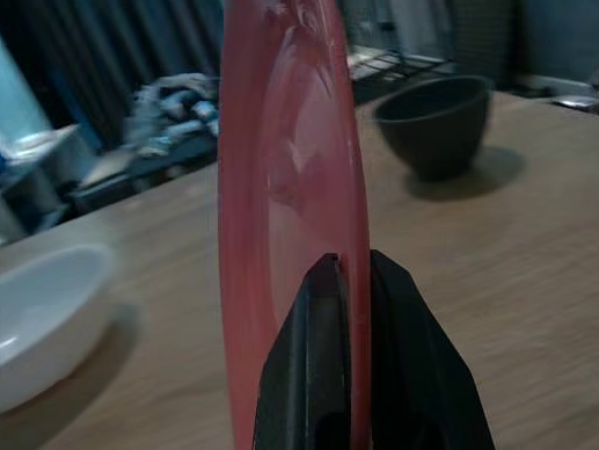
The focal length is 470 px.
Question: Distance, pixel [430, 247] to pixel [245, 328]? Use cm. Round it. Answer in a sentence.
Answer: It comes to 16 centimeters.

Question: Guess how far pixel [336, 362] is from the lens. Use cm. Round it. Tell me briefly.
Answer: 7 centimeters or so.

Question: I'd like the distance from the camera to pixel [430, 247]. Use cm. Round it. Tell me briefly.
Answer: Roughly 31 centimeters.

